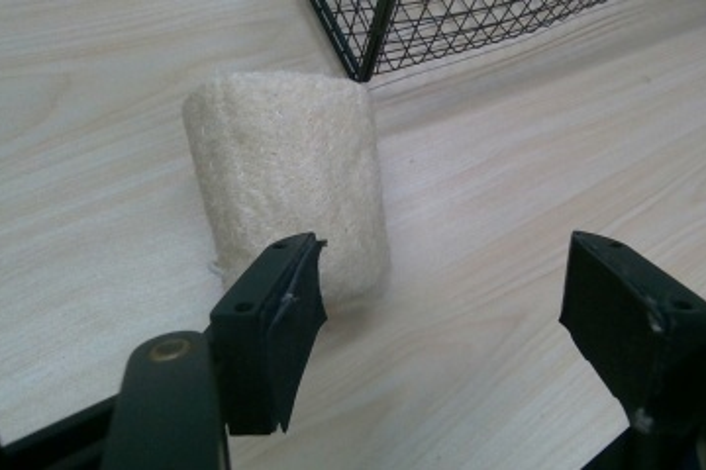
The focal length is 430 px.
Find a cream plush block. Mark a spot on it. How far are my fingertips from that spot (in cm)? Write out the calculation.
Where the fingertips would meet: pixel (438, 263), depth: about 11.4 cm
Cream plush block: pixel (279, 126), depth: about 12.9 cm
Ahead = object depth - fingertip depth = 12.9 - 11.4 = 1.5 cm
Right of the fingertips: about -4.7 cm
Down from the fingertips: about -4.1 cm
Distance = sqrt(ahead^2 + right^2 + down^2) = sqrt(1.5^2 + (-4.7)^2 + (-4.1)^2) = 6.4 cm
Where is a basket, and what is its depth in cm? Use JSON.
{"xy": [414, 36], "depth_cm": 22.9}
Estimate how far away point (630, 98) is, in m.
0.26
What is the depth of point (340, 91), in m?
0.14
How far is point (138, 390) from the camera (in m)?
0.06
